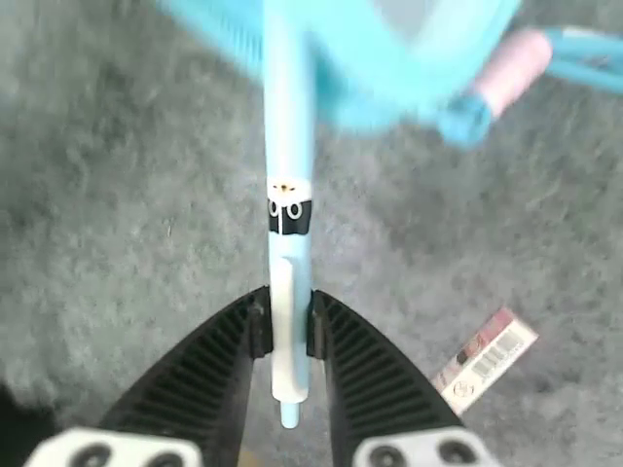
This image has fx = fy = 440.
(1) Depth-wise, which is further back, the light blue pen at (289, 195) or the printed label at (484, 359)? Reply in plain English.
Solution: The printed label is the farther one.
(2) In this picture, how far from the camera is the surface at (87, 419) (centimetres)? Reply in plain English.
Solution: 24.0 cm or so.
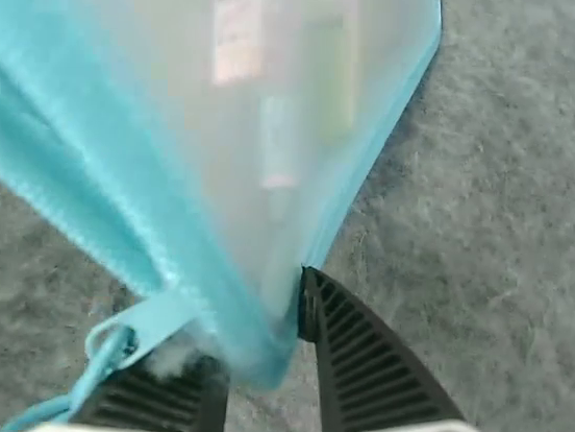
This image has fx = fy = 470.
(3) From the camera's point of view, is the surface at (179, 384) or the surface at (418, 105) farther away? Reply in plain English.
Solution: Farther: the surface at (418, 105)
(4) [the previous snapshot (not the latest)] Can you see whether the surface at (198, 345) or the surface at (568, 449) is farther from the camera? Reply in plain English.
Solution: The surface at (568, 449) sits farther back.
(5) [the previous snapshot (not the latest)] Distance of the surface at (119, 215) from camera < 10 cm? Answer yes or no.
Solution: no
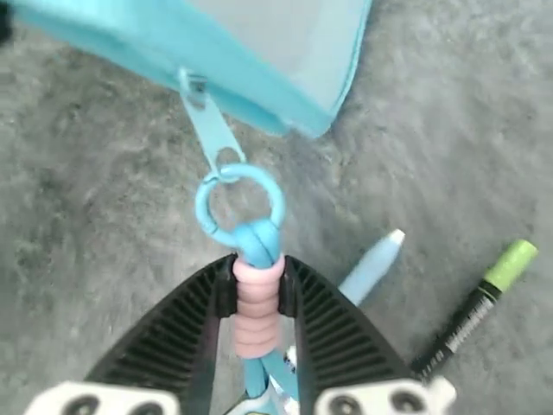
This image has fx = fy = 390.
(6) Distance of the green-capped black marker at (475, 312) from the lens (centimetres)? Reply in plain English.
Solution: Roughly 17.6 cm from the viewpoint.
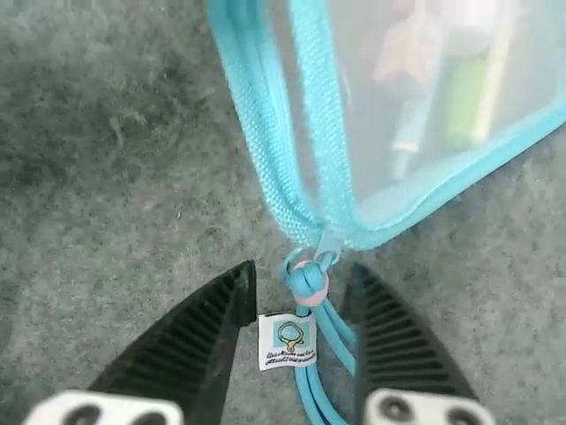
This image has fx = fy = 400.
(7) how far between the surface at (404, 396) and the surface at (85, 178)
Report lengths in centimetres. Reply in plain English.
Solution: It's about 16.3 cm.
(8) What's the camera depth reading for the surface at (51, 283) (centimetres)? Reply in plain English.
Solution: Roughly 17.9 cm from the viewpoint.
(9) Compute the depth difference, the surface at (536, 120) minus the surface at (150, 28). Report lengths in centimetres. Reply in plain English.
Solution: The surface at (536, 120) is 3.9 cm farther back.
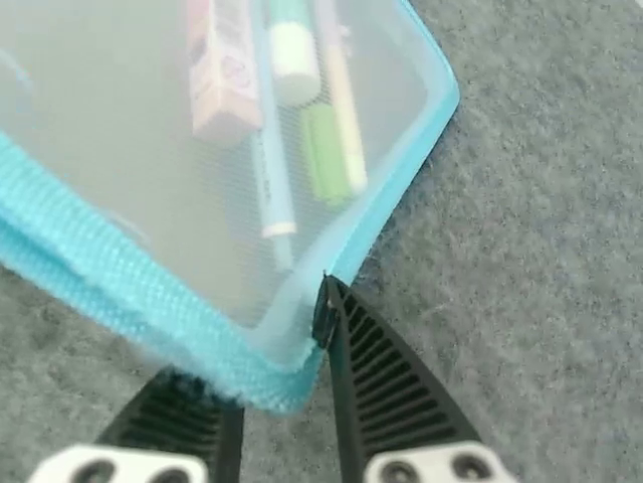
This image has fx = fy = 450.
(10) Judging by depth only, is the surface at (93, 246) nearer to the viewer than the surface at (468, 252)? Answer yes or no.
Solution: yes
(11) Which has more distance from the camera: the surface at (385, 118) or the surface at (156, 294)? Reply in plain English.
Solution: The surface at (385, 118) lies farther out.
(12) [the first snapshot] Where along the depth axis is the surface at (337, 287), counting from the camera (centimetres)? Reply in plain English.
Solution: Estimated at 21.4 cm.
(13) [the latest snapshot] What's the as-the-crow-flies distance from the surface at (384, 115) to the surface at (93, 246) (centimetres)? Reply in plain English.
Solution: roughly 14.1 cm
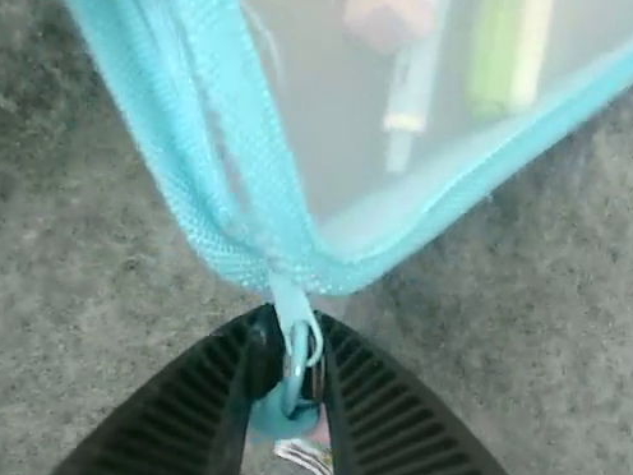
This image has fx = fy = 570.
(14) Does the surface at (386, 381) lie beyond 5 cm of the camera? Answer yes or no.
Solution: yes
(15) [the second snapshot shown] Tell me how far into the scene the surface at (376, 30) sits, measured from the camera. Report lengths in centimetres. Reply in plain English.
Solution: It's about 19.4 cm away.
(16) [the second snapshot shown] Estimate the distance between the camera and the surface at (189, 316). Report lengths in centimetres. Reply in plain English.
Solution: The camera is 10.3 cm from the surface at (189, 316).
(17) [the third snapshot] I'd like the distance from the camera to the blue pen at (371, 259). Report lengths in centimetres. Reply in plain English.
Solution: I'd say 17.1 cm.
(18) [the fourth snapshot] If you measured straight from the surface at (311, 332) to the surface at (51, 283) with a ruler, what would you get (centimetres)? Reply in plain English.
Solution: Around 12.2 cm, point to point.
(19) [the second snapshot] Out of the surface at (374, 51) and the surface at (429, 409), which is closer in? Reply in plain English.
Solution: That would be the surface at (429, 409).
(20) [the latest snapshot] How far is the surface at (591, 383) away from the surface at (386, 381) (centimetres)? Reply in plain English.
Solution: That's roughly 15.4 cm.
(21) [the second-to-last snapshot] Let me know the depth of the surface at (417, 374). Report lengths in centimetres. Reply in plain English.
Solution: Its depth is about 9.6 cm.
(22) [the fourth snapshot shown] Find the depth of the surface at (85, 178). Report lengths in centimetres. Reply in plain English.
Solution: Estimated at 18.1 cm.
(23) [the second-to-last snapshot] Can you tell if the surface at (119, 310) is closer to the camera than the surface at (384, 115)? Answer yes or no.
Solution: yes
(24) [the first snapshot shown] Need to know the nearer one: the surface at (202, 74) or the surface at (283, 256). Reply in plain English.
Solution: That's the surface at (283, 256).
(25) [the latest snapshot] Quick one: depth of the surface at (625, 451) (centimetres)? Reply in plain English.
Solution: Maybe 22.9 cm.
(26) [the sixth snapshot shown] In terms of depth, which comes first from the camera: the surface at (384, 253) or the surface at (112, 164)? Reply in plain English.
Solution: The surface at (384, 253) is closer.
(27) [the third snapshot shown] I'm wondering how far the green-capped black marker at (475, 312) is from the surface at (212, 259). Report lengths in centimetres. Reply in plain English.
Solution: Approximately 12.0 cm.
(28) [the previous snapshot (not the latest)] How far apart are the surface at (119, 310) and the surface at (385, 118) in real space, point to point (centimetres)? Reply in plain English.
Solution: Around 14.2 cm, point to point.
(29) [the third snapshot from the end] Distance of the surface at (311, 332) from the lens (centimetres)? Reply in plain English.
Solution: Close to 20.0 cm.
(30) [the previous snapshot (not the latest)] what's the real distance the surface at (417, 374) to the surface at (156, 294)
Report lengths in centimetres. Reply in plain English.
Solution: It comes to 5.7 cm.
